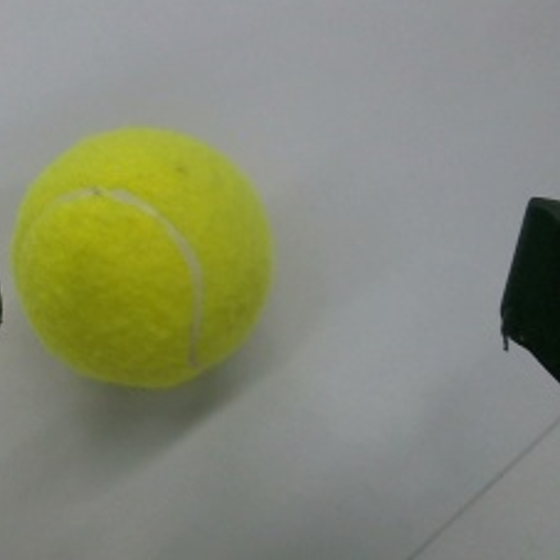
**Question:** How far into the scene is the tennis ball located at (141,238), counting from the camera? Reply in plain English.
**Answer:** Seen from the camera, the tennis ball located at (141,238) lies at a depth of 109 mm.

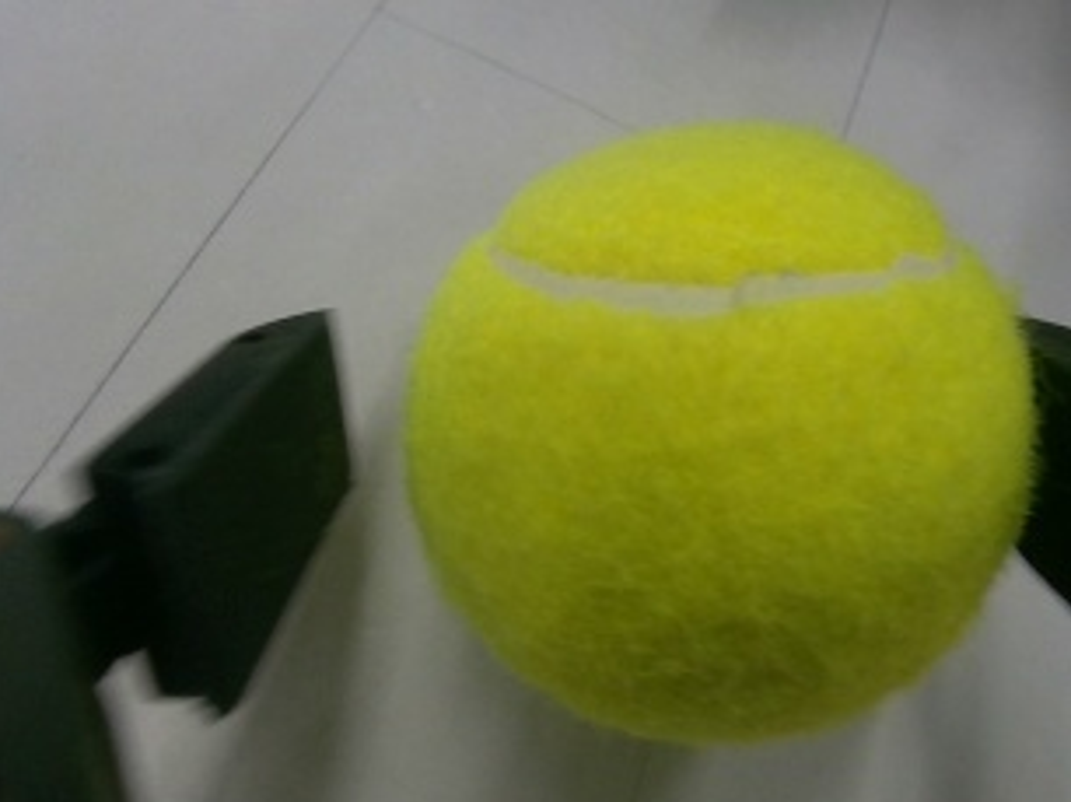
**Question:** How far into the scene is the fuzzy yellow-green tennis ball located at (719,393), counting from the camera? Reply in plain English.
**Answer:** Seen from the camera, the fuzzy yellow-green tennis ball located at (719,393) lies at a depth of 58 mm.

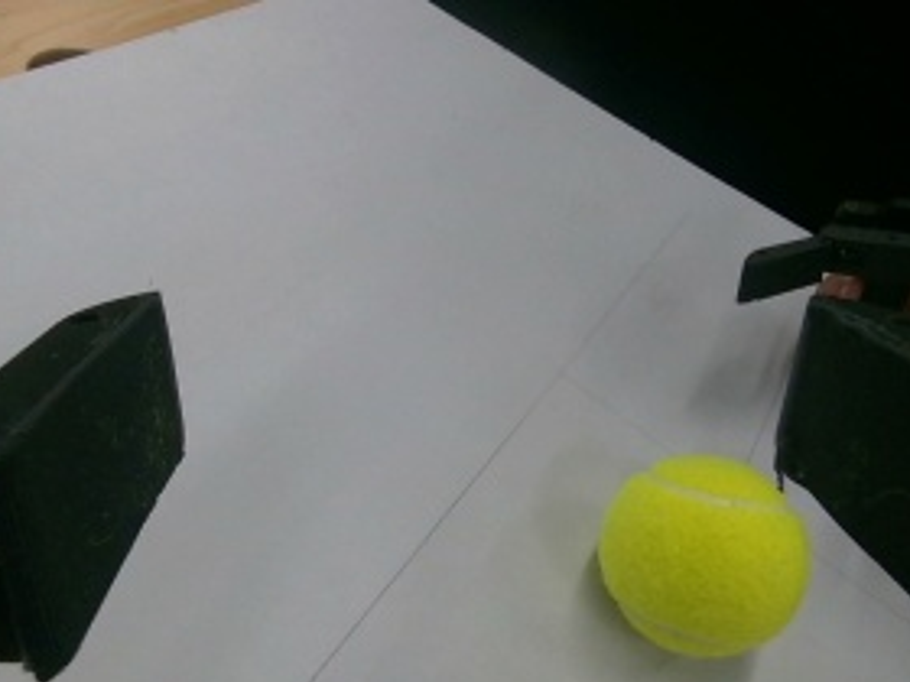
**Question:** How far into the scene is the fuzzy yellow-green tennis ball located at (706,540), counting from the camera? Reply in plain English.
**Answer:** Seen from the camera, the fuzzy yellow-green tennis ball located at (706,540) lies at a depth of 214 mm.

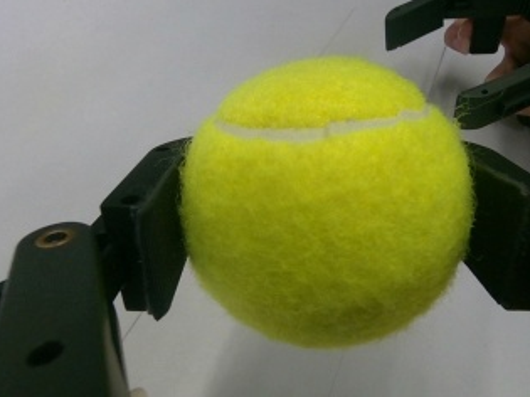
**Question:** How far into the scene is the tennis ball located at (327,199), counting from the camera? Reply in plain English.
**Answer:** Seen from the camera, the tennis ball located at (327,199) lies at a depth of 67 mm.

